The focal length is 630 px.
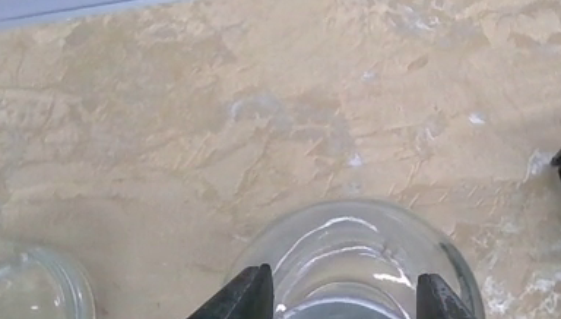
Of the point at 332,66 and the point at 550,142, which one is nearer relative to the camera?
the point at 550,142

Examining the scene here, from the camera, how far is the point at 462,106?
36.9 centimetres

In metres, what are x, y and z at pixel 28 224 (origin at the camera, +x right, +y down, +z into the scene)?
(-0.152, 0.040, 0.412)

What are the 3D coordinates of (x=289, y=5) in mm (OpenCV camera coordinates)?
(7, -98, 408)

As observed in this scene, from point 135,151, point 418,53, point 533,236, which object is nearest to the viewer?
point 533,236

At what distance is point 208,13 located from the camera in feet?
1.37

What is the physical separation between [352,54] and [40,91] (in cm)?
20.2

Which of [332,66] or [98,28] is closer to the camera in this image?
[332,66]

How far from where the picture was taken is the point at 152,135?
0.41m

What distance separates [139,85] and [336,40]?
128 mm

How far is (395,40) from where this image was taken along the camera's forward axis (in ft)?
1.27

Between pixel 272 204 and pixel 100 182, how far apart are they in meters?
0.11

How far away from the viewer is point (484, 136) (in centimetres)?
36.2

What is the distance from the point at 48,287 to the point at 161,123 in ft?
0.39

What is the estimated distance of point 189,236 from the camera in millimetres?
388

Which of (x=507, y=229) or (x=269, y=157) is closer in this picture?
(x=507, y=229)

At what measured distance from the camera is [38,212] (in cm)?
41.3

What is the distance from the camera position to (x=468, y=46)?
377 millimetres

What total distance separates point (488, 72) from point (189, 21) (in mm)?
193

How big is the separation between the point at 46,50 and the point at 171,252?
0.16 m

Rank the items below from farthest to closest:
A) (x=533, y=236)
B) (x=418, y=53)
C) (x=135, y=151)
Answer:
(x=135, y=151)
(x=418, y=53)
(x=533, y=236)

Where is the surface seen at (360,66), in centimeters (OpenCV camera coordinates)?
(5.0, -5.7, 38.9)

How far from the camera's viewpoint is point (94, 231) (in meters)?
0.40
